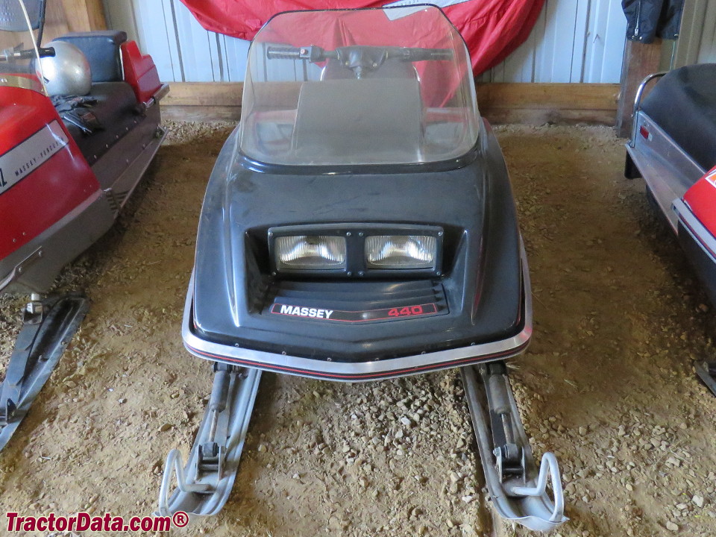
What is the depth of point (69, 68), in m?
3.32
